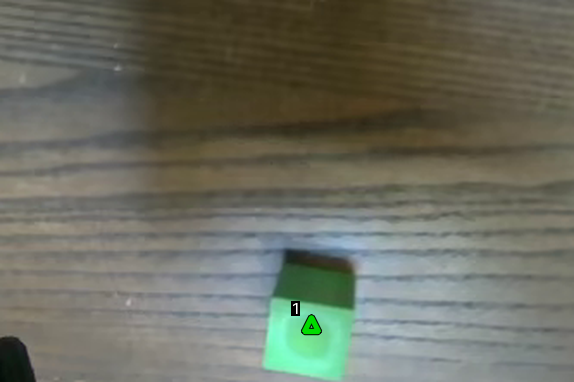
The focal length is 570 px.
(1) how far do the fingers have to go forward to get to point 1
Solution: 59 mm.
